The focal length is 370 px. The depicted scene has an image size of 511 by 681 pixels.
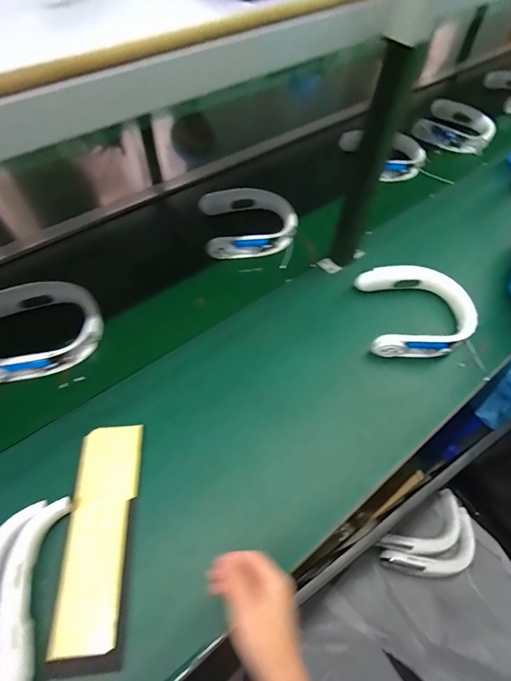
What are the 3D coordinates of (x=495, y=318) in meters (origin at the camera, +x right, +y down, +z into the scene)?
(0.487, -0.044, 0.758)

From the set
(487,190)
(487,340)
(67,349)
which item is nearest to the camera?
(67,349)

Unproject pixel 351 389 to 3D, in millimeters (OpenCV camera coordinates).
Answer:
(208, 105, 805)

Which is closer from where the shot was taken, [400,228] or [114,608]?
[114,608]

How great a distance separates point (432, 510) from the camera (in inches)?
34.59

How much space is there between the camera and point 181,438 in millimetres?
768

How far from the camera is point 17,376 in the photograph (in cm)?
63.7

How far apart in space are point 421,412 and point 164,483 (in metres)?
0.56

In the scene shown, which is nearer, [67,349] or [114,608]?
[114,608]

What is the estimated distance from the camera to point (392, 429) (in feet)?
2.65

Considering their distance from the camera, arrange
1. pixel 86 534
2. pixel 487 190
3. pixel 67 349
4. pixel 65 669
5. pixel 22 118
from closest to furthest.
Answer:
pixel 22 118
pixel 65 669
pixel 86 534
pixel 67 349
pixel 487 190

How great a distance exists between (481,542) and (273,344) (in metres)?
0.65

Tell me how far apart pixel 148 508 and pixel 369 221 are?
3.086ft

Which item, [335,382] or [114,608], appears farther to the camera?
[335,382]

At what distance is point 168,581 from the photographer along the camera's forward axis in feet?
2.38

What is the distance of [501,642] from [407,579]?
17.4cm

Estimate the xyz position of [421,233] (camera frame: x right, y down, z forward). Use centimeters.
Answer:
(35.0, -22.4, 78.3)

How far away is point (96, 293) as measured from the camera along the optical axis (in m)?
1.18

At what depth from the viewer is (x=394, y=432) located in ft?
2.65

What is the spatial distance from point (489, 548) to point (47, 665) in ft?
2.84

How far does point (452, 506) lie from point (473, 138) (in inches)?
41.17

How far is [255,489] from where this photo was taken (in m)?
0.80

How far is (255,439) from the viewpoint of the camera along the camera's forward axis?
80.4 cm
